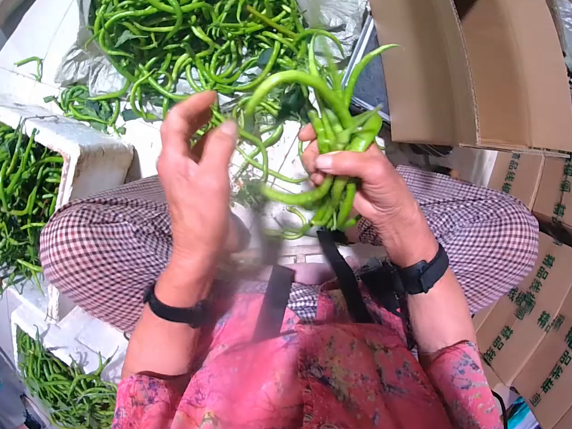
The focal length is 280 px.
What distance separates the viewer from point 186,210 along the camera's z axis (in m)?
0.208

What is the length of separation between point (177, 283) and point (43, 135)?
42.0 cm

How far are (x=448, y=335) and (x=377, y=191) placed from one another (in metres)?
0.198

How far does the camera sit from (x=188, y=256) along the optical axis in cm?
22.3

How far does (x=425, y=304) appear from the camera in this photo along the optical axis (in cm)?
28.7

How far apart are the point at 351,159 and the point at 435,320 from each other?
0.213 meters

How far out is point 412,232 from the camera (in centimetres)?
28.0

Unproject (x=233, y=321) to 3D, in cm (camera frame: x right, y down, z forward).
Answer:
(-7.1, 14.8, 36.5)

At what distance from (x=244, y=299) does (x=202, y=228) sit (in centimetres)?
20.4

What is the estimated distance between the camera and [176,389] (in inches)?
9.59

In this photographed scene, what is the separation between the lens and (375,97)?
20.80 inches

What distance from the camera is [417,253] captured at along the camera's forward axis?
28.2cm

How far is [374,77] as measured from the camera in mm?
519

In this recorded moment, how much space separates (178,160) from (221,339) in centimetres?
25.7

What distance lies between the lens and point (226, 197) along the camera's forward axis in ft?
0.705

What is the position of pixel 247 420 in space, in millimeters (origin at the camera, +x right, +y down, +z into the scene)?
(-26, 174, 189)

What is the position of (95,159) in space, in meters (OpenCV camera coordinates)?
(-0.356, -0.106, 0.436)

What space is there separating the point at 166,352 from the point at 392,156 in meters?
0.632
